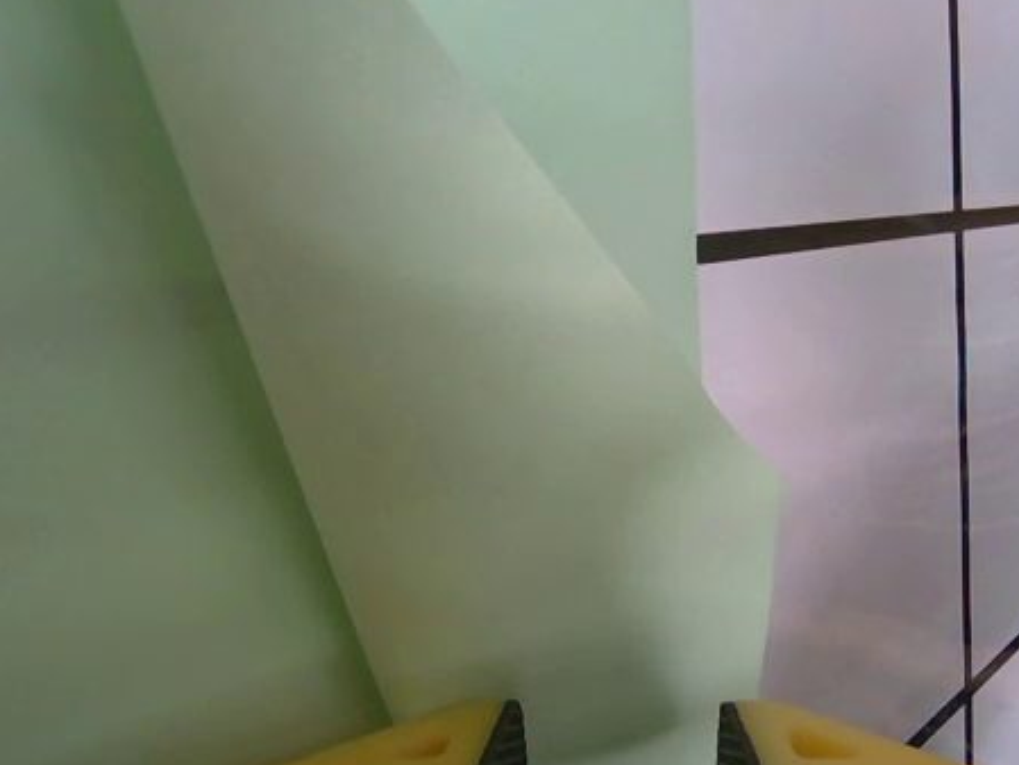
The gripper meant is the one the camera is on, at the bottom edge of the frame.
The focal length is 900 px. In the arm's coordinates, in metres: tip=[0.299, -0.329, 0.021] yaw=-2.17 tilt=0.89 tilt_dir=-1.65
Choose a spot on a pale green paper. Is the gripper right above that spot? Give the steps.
Pale green paper: at (548, 523)
Going straight down, the gripper lands at: (540, 709)
Offset right in the image ≈ 0.000 m
Offset up in the image ≈ 0.022 m
Image right, in the arm's axes = (cos(yaw), sin(yaw)) = (cos(-2.17), sin(-2.17)) = (-0.564, -0.826)
Image up, in the arm's axes = (-sin(yaw), cos(yaw)) = (0.826, -0.564)
Move = offset right * image right + offset up * image up = 0.000 * (-0.564, -0.826) + 0.022 * (0.826, -0.564) = (0.018, -0.012) m
New position = tip + move = (0.299, -0.329) + (0.018, -0.012) = (0.317, -0.341) m
Length of the move = sqrt(0.018^2 + (-0.012)^2) = 0.022 m
Lined up (within 0.02 m)? 0.022 >= 0.02, so no
